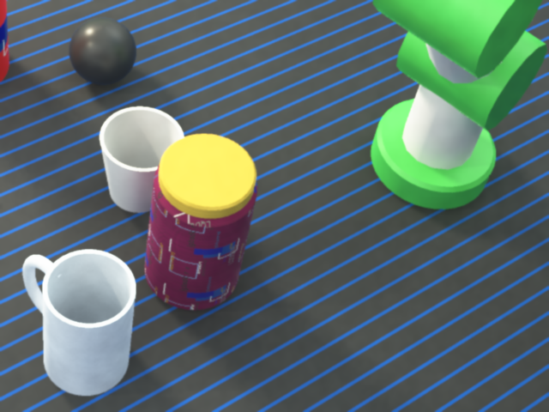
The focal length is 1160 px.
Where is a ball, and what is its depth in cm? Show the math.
Position in the image: (102, 51)
Edges: (102, 17), (102, 84)
Size in pixels = 84 - 17 = 67 px
True size ≈ 6.5 cm
Depth = focal length · true size / size in pixels = 1160 · 6.5 / 67 = 112.5 cm
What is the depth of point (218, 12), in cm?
125.9
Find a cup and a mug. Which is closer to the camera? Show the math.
Cup: pixel (136, 148), depth ≈ 109.0 cm
Mug: pixel (84, 300), depth ≈ 97.0 cm
Depths: 97.0 < 109.0
Closer to the camera: mug
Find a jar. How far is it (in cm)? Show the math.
Position in the image: (199, 221)
Edges: (150, 216), (249, 227)
Size in pixels = √((249 - 150)² + (227 - 216)²) = 100 px
True size ≈ 8.2 cm
Depth = focal length · true size / size in pixels = 1160 · 8.2 / 100 = 95.1 cm
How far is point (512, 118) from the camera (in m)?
1.229
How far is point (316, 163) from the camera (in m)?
1.150
